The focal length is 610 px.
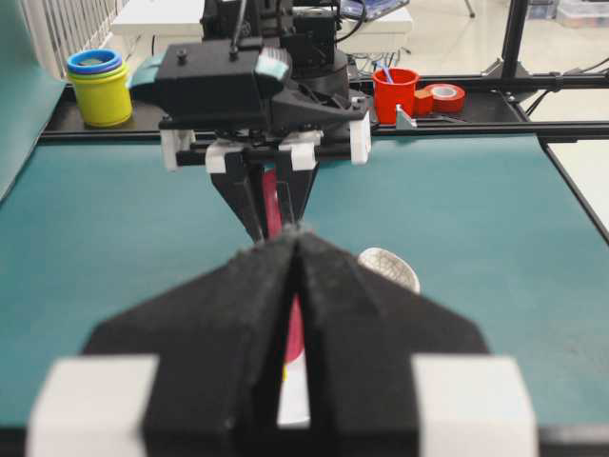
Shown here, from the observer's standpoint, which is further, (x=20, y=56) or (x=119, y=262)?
(x=20, y=56)

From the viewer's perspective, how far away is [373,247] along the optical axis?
601mm

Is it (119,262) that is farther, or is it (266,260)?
(119,262)

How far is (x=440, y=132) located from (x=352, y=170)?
0.494ft

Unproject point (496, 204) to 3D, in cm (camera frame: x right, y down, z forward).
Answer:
(22.4, -2.2, 66.9)

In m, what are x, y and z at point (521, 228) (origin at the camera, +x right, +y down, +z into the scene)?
(0.238, 0.005, 0.631)

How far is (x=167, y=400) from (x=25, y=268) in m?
0.596

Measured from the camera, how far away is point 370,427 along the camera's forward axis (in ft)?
0.175

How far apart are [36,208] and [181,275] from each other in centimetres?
21.9

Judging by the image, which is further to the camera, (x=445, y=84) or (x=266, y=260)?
(x=445, y=84)

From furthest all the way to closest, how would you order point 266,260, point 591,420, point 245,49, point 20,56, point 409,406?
point 20,56 → point 591,420 → point 245,49 → point 266,260 → point 409,406

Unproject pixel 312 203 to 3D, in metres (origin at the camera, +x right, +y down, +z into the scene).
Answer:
(0.021, -0.024, 0.677)

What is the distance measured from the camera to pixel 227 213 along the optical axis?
0.667 m

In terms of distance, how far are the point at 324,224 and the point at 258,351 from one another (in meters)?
0.577

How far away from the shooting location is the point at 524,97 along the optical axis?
944 mm

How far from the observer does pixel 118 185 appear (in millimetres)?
719

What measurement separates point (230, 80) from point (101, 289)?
12.55 inches

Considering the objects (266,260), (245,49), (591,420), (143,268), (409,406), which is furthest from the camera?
(143,268)

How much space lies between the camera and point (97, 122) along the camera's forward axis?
2.772 ft

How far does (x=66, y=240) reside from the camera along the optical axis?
24.86 inches

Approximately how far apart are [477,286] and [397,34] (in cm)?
89.9

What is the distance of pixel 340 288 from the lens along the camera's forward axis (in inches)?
3.17

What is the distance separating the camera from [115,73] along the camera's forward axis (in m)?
0.827
